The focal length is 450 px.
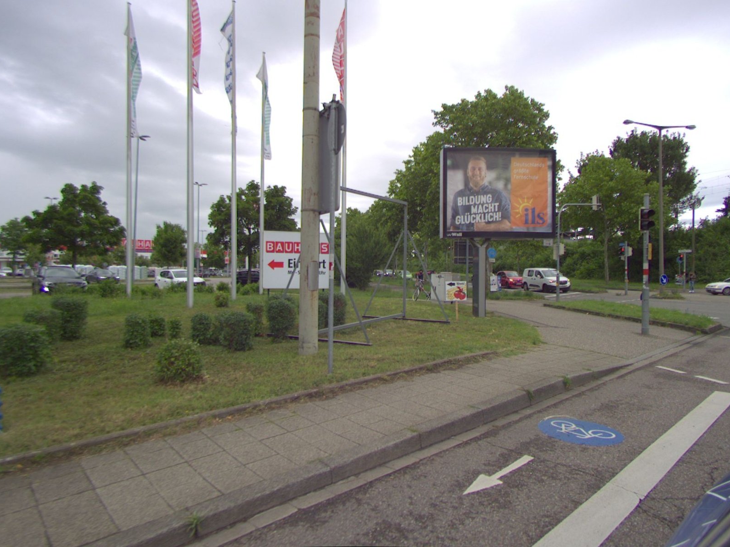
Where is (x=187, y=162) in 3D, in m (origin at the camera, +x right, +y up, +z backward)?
(-5.39, 3.24, -13.62)

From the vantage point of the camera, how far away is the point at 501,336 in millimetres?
9053

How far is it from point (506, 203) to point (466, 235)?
65.5 inches

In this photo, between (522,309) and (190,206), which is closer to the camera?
(190,206)

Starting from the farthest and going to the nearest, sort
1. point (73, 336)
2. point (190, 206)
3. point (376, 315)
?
point (190, 206) → point (376, 315) → point (73, 336)

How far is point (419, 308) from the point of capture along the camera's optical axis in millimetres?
14201

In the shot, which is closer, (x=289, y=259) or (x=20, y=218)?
(x=289, y=259)

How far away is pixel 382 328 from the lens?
10.4 meters

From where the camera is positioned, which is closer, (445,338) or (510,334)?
(445,338)

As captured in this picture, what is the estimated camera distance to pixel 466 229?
47.5 ft

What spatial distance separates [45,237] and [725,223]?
215ft

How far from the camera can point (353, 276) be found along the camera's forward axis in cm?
3316

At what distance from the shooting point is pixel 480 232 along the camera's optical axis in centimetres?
1445

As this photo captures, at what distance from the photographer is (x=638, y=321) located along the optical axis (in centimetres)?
1431

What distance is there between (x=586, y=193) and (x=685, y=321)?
111 feet

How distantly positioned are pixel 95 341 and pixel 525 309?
14027 mm

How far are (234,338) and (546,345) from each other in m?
5.96

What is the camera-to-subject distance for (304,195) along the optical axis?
704 cm

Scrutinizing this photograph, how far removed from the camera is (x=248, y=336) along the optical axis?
9.43 metres

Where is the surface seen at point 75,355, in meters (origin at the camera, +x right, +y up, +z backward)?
(-4.66, -1.27, -7.22)

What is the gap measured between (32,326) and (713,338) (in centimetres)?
1374

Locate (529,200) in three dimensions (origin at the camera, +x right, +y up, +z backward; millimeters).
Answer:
(5316, 2284, -14744)

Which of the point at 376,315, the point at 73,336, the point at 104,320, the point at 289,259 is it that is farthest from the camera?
the point at 289,259
